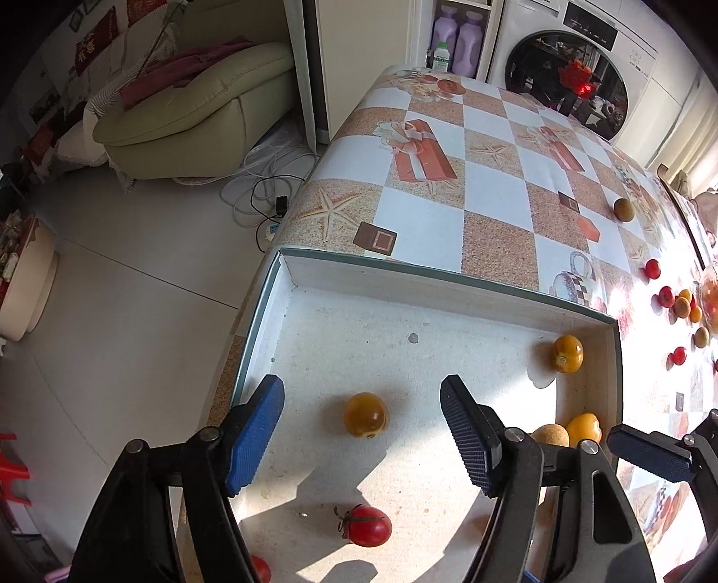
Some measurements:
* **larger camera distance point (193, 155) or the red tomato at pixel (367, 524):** point (193, 155)
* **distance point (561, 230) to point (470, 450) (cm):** 20.5
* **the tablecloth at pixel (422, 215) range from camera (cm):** 18.4
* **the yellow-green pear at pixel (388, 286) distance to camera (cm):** Not in view
